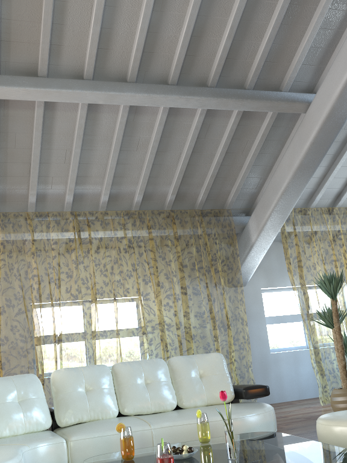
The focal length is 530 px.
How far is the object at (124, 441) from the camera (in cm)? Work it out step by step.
Edges: (121, 422), (129, 460)
Actual size ~ 20.5 cm
Size in the image = sqrt((129 - 121)**2 + (460 - 422)**2) = 39 px
Distance = focal length * actual size / size in the image = 530 * 20.5 / 39 = 278.6 cm
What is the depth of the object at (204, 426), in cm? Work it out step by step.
Edges: (200, 409), (203, 443)
Actual size ~ 20.0 cm
Size in the image = sqrt((203 - 200)**2 + (443 - 409)**2) = 34 px
Distance = focal length * actual size / size in the image = 530 * 20.0 / 34 = 311.8 cm
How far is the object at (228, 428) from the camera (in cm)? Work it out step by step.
Edges: (222, 390), (229, 457)
Actual size ~ 33.5 cm
Size in the image = sqrt((229 - 222)**2 + (457 - 390)**2) = 67 px
Distance = focal length * actual size / size in the image = 530 * 33.5 / 67 = 265.0 cm
